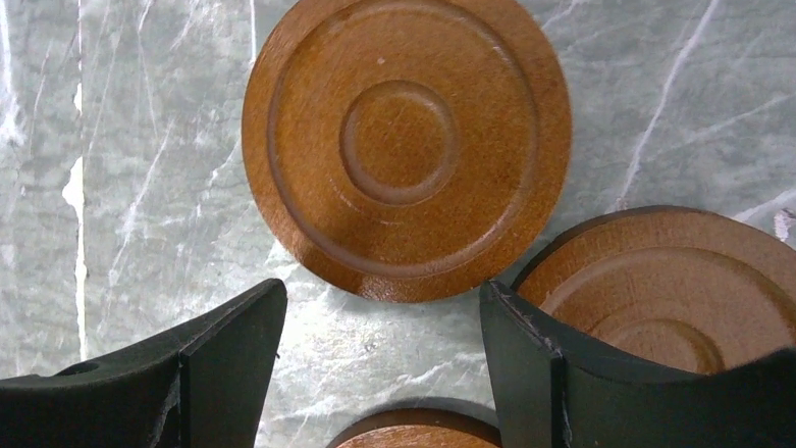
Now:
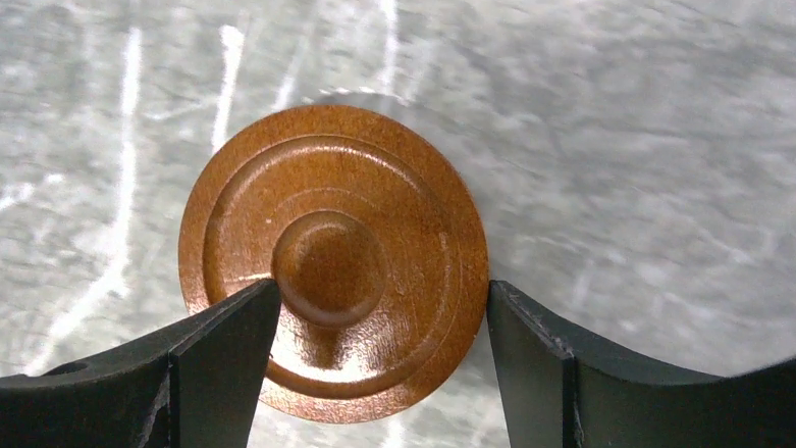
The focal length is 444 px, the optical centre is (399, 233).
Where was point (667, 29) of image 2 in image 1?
out of view
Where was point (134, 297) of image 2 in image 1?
[30, 142]
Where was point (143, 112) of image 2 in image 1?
out of view
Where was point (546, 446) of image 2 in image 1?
on the gripper
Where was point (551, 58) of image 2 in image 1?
out of view
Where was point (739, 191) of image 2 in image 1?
out of view
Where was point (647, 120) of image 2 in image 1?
out of view
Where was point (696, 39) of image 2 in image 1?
out of view
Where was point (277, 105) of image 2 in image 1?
out of view
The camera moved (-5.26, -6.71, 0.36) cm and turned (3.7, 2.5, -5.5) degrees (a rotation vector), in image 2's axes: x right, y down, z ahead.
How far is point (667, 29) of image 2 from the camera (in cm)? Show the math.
Match in image 1: out of view, so can't triangulate
Estimated depth ≈ 13.7 cm
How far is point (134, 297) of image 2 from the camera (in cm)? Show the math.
Match in image 1: (30, 142)
Lens distortion: small
With the camera's turn undone = (30, 142) rotated by (-3.7, -2.5, 5.5) degrees = (11, 132)
Parallax in y = 132 - 297 = -165 px
Pixels from centre = 132 - 233 = -101 px
Depth = (focal length × move down - pixels from centre × move ahead) / parallax = (444 × (-6.71) - (-101) × 0.36) / (-165) = (-2979.24 - (-36.36)) / (-165) = -2942.88 / (-165) = 17.8 cm
